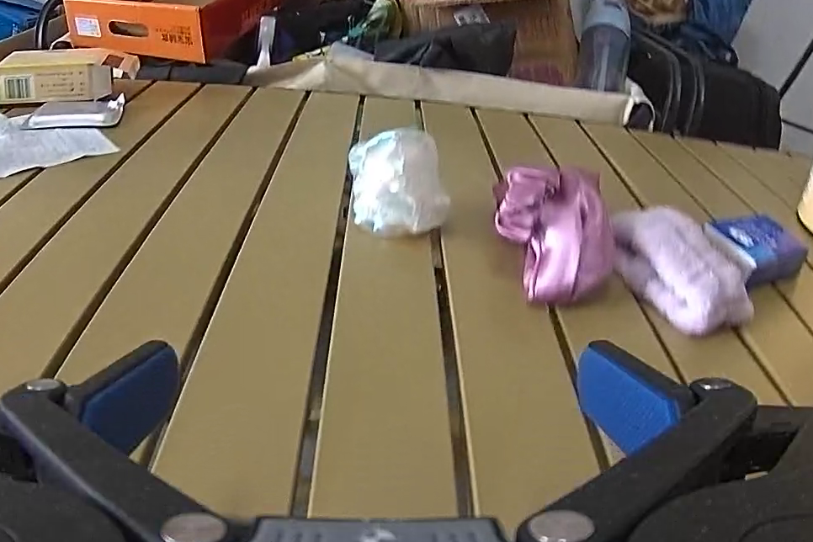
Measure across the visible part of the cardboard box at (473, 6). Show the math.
Actual span ≈ 23.6 cm
Edge pixels: (403, 12), (570, 0)
Span in the image = sqrt((570 - 403)^2 + (12 - 0)^2) = 167 px
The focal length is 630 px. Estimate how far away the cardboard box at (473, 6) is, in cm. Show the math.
Depth = focal length * actual span / span in the image = 630 * 23.6 / 167 = 89.0 cm
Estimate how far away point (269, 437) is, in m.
0.236
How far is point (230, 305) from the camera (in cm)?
31.6
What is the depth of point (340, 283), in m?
0.346
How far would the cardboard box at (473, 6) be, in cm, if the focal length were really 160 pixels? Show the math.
Depth = focal length * actual span / span in the image = 160 * 23.6 / 167 = 22.6 cm
